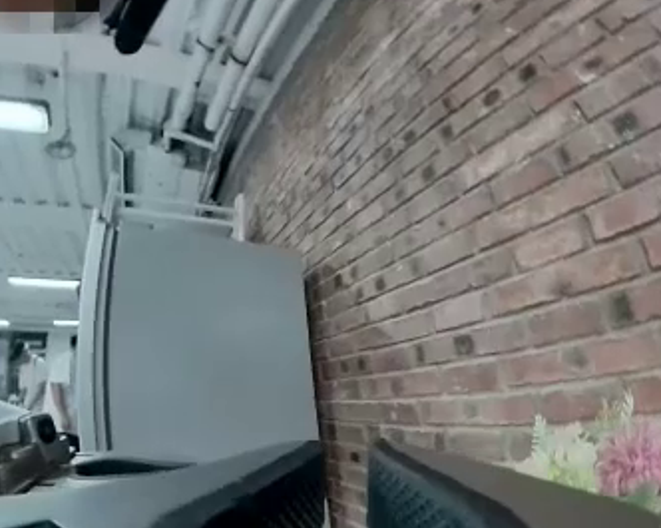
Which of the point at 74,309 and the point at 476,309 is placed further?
the point at 74,309

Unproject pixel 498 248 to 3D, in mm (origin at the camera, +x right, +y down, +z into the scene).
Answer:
(297, -31, 486)

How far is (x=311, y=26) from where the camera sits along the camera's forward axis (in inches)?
51.41

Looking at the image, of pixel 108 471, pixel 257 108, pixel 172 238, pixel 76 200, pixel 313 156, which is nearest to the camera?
pixel 108 471

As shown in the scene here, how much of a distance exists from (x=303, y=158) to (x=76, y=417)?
1.113 m

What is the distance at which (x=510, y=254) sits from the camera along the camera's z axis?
1.524 ft

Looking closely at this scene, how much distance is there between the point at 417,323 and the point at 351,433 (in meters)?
0.385

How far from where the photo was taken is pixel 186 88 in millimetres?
1457

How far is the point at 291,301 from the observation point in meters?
0.857

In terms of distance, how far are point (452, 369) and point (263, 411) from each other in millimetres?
470

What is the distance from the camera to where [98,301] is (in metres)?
0.576

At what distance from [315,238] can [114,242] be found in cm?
60.9

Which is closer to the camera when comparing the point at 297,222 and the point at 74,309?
the point at 297,222

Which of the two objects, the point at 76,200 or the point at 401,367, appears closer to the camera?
the point at 401,367

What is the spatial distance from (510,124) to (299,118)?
100.6 centimetres

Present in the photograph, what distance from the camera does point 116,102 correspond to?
1.848 meters

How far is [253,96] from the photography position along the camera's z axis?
73.00 inches

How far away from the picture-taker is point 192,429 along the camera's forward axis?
58.7cm

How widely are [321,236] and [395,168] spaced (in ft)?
1.173

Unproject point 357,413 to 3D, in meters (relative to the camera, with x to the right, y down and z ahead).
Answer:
(0.070, 0.397, 0.738)

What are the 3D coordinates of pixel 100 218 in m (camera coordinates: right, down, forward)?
(-0.556, -0.117, 0.631)

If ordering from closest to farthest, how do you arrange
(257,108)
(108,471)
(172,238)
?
(108,471)
(172,238)
(257,108)

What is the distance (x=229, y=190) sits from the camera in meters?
2.246
